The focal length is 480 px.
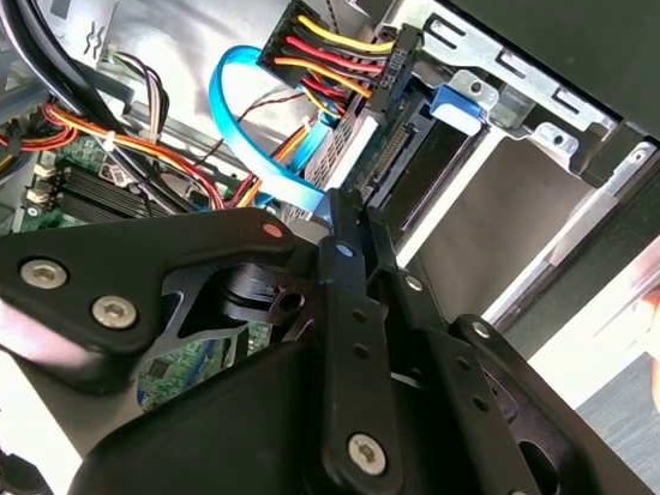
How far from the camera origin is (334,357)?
0.258 feet

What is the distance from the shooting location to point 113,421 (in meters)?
0.066

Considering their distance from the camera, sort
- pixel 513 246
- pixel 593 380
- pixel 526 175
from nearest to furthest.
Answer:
pixel 513 246, pixel 526 175, pixel 593 380

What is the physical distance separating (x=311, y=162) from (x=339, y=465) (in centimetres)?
19.7

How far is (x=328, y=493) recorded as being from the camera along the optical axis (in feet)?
0.197

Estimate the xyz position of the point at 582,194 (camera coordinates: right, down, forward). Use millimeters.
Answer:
(90, -19, 172)

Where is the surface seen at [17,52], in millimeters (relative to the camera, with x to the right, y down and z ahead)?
(-119, -75, 176)

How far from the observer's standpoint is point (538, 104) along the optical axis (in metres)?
0.161

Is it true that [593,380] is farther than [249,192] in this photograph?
Yes

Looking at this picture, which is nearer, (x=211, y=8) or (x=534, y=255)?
(x=534, y=255)

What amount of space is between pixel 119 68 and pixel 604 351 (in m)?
0.457

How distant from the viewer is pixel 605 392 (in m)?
1.713

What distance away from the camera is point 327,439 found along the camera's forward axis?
0.208 feet

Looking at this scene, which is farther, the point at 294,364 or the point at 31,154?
the point at 31,154

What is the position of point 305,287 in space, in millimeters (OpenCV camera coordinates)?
(-6, 9, 107)

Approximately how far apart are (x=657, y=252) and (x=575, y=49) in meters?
0.321

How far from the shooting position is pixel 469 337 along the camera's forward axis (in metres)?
0.112

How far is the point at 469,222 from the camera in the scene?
0.906 feet

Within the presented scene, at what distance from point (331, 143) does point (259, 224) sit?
11.4 centimetres

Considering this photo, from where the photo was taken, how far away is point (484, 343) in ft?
0.364

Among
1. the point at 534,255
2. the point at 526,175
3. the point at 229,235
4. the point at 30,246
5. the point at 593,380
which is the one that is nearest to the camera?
the point at 30,246

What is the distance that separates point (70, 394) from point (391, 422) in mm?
47
